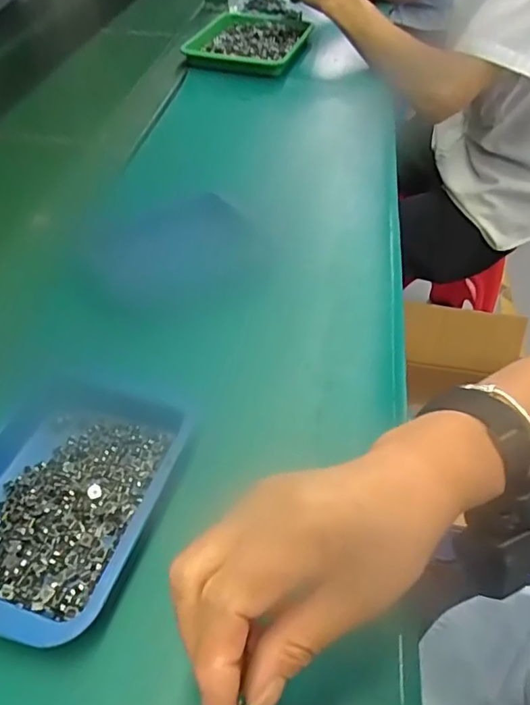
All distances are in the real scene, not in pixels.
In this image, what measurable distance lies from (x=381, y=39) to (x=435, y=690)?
2.552 ft

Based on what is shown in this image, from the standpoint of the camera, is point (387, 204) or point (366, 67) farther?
point (366, 67)

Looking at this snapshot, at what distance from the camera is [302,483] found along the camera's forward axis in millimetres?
210

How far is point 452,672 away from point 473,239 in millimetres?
790

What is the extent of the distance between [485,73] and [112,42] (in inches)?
25.20

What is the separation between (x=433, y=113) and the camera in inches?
31.57

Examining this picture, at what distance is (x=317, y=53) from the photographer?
89.0cm

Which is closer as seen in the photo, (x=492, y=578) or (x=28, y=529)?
(x=492, y=578)

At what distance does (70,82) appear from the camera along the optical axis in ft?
3.325

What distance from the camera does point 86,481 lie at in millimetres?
327

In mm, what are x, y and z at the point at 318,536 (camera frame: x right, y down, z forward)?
(19, 66, 195)

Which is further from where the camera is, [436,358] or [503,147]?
[436,358]

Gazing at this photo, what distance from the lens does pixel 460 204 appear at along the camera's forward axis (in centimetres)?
100.5

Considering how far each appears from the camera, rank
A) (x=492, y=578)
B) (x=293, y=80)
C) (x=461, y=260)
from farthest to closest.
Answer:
(x=461, y=260) → (x=293, y=80) → (x=492, y=578)

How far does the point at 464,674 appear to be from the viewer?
0.400m

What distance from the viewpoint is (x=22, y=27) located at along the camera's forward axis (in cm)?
102.5

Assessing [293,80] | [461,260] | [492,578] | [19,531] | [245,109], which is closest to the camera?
[492,578]

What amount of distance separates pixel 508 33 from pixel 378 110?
208 millimetres

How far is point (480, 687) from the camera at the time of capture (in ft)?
1.277

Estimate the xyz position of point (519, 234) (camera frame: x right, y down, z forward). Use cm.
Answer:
(46.5, -21.6, 97.7)

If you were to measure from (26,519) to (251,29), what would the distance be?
0.890 m

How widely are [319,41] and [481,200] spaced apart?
0.397 metres

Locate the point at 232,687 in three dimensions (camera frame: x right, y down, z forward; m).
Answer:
(-0.011, 0.113, 0.183)
